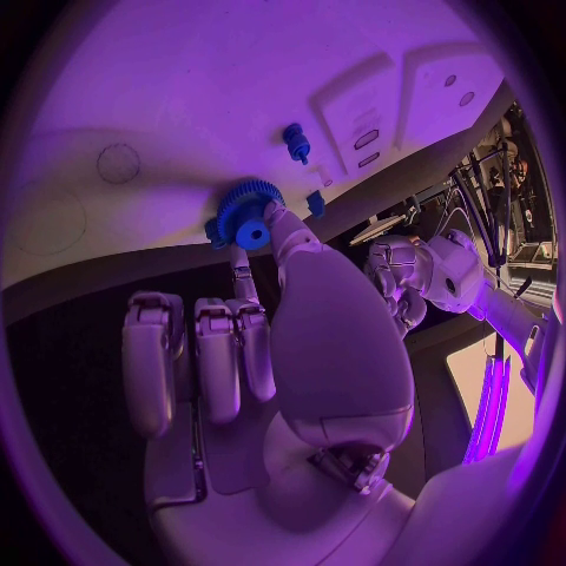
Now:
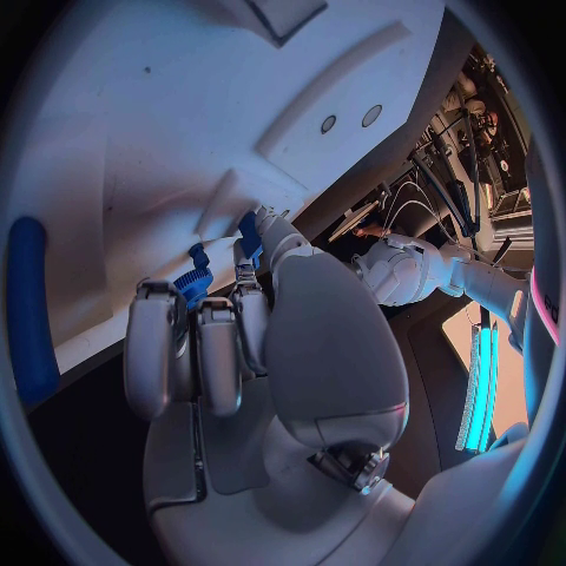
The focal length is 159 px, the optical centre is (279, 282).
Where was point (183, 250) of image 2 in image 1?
[281, 121]
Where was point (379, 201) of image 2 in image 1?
[406, 215]
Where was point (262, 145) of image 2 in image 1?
[410, 56]
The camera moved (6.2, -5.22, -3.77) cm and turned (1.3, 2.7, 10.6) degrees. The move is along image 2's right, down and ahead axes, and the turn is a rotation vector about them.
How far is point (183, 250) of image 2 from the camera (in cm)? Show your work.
In image 1: (281, 121)
Lens distortion: too large to triangulate
Depth by eye: about 11.5 cm
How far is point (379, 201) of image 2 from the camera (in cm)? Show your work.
In image 1: (406, 215)
Lens distortion: too large to triangulate
Depth by eye: about 117.3 cm
